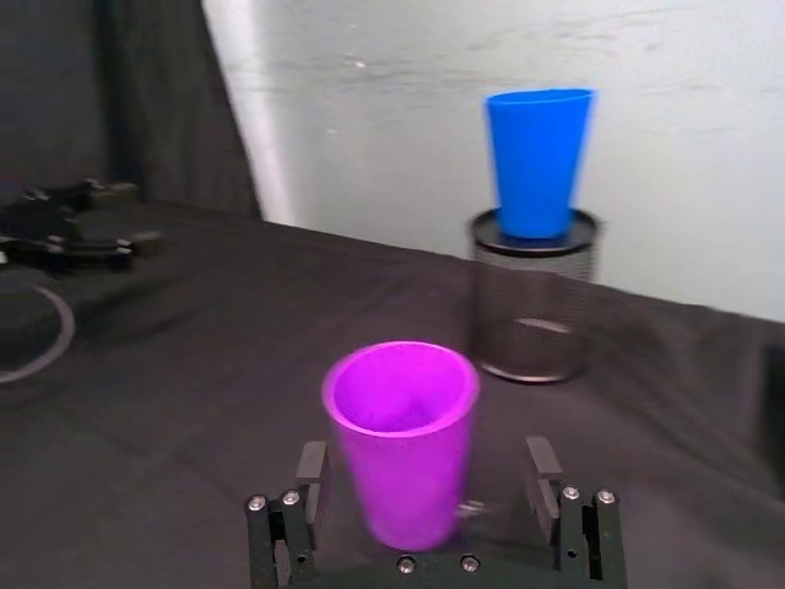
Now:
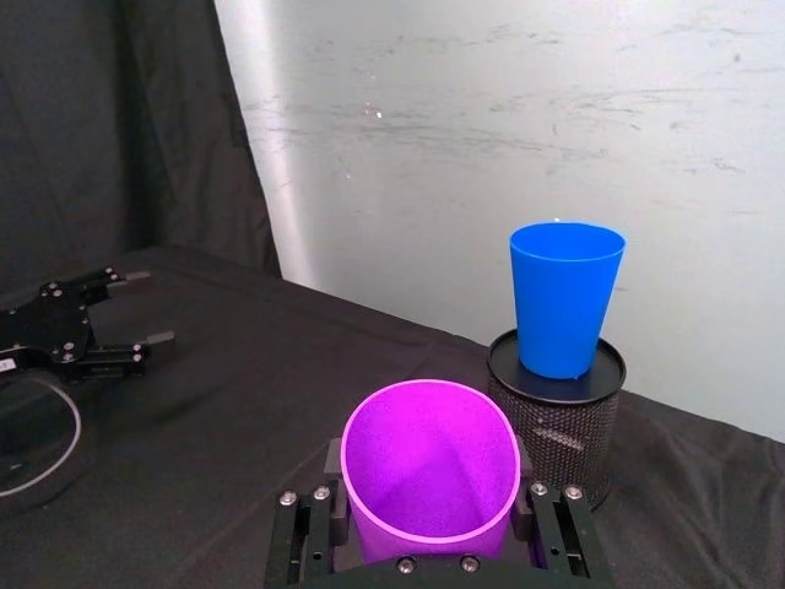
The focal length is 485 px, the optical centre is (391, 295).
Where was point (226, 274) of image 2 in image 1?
[211, 220]
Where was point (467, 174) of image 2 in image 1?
[449, 118]
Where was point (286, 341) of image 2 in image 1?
[273, 267]
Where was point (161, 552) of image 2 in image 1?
[153, 430]
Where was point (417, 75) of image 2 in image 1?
[396, 19]
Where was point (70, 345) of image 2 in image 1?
[57, 238]
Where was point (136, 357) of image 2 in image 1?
[122, 250]
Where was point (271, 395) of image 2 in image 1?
[259, 308]
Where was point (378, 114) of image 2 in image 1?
[359, 64]
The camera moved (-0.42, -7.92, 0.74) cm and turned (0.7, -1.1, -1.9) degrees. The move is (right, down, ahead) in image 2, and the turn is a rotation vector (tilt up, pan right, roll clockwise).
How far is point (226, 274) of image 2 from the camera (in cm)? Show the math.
Same point in image 1: (211, 220)
Lens distortion: small
Without the rotation = (211, 220) rotated by (-0.7, 1.1, 1.9) degrees = (224, 221)
Parallax in y = 221 − 274 = -53 px
Pixels from centre = 221 − 295 = -74 px
Depth = (focal length × move down − pixels from centre × move ahead) ÷ parallax = (485 × (-7.92) − (-74) × 0.74) ÷ (-53) = (-3841.2 − (-54.76)) ÷ (-53) = -3786.44 ÷ (-53) = 71.4 cm
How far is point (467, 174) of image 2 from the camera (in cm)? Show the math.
Same point in image 1: (449, 118)
Lens distortion: small
Without the rotation = (449, 118) rotated by (-0.7, 1.1, 1.9) degrees = (464, 126)
Parallax in y = 126 − 174 = -48 px
Pixels from centre = 126 − 295 = -169 px
Depth = (focal length × move down − pixels from centre × move ahead) ÷ parallax = (485 × (-7.92) − (-169) × 0.74) ÷ (-48) = (-3841.2 − (-125.06)) ÷ (-48) = -3716.14 ÷ (-48) = 77.4 cm
